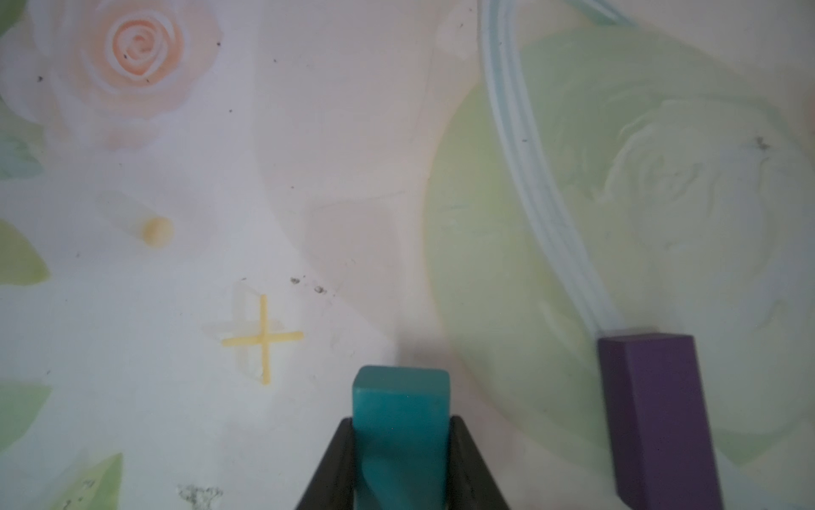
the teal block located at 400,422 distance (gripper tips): 1.4 cm
